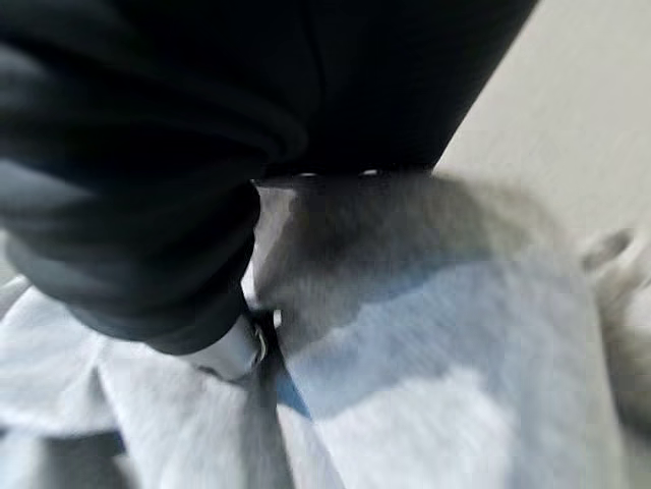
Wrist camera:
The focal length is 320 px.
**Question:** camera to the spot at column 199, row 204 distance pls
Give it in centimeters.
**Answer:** Approximately 5.8cm.

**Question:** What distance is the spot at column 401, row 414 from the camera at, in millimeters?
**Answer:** Approximately 94mm.

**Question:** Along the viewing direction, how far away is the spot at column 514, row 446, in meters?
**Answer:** Around 0.084m.

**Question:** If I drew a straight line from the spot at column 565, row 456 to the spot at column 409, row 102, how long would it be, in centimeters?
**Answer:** About 9.7cm, straight-line.

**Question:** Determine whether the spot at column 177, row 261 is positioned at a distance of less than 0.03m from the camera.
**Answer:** No

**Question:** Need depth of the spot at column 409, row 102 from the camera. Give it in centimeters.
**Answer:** Looks like 7.3cm.

